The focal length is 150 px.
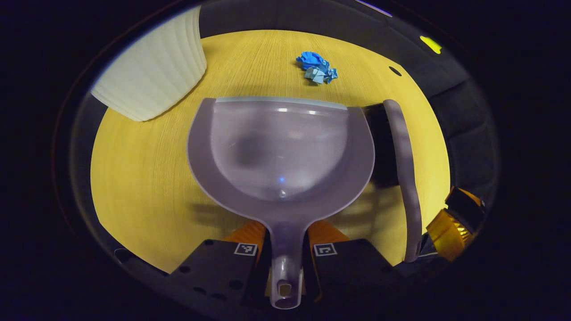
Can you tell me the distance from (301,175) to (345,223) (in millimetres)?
93

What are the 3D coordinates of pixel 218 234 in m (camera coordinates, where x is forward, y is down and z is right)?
(0.138, 0.097, -0.079)

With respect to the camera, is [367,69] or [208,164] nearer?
[208,164]

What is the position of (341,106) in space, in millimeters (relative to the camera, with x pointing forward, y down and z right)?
(166, -85, 75)

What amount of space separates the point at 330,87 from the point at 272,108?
117 millimetres

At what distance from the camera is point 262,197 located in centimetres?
14.5

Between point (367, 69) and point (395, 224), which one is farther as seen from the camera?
point (367, 69)

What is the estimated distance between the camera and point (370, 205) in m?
0.164

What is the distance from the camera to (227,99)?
15.4cm

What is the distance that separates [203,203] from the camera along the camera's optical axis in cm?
14.5

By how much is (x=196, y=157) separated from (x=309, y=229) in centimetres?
13.2

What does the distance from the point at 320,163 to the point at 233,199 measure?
10.4 centimetres

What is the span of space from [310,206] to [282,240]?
0.156 feet

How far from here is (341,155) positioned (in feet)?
0.532

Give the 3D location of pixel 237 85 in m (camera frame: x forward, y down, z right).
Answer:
(0.179, -0.134, -0.071)

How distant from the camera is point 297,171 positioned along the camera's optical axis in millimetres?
156

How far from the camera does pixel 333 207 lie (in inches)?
4.81

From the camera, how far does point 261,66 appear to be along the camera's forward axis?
191 mm

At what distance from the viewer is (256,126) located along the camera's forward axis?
0.524 feet

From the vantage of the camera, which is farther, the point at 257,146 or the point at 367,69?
the point at 367,69
